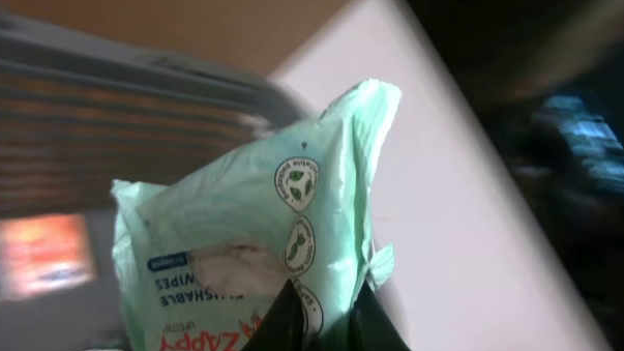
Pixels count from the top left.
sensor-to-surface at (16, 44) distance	19.4 centimetres
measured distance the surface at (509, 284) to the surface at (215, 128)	47.1 centimetres
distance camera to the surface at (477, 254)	51.1 centimetres
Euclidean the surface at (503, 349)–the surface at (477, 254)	15.3 centimetres
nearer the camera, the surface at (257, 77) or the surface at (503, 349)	The surface at (257, 77)
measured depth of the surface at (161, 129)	32.2 centimetres
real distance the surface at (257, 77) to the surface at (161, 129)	10.4 centimetres
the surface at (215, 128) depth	35.9 centimetres
